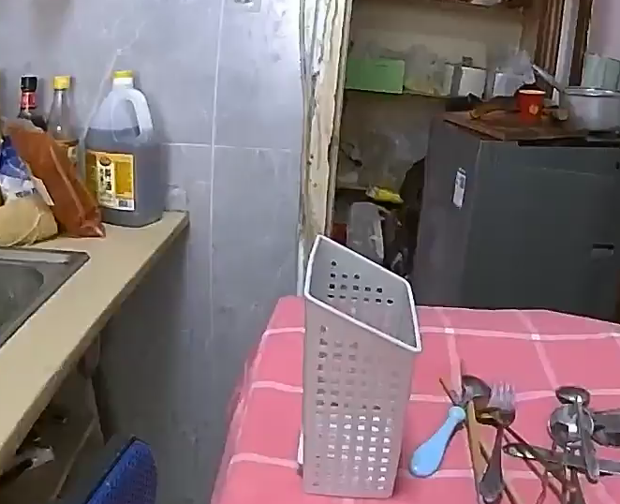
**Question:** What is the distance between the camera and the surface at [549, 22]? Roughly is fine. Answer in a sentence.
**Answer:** From the viewpoint of this photo, the surface at [549, 22] is 2374 mm away.

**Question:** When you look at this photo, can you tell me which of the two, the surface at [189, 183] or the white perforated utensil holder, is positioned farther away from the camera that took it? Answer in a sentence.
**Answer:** Of the surface at [189, 183] and the white perforated utensil holder, the one sitting further away is the surface at [189, 183].

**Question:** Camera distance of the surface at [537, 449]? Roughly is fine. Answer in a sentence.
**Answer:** In camera coordinates, the surface at [537, 449] has a depth of 471 mm.

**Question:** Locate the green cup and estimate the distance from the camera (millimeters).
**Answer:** This image doesn't seem to have a green cup in it.

